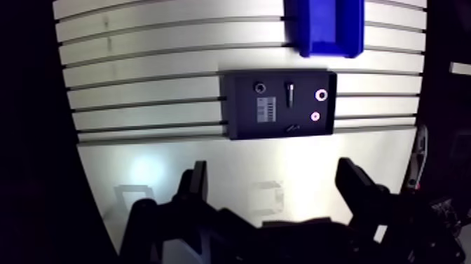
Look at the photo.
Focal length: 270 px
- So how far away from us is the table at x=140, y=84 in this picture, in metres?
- around 0.503 metres
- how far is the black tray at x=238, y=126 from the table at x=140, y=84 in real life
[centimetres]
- around 21.1 centimetres
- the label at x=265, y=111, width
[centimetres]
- around 3.7 centimetres
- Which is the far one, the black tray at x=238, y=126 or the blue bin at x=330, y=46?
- the black tray
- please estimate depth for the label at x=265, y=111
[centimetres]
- around 51.9 centimetres
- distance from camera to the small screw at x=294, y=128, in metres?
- around 0.530 metres
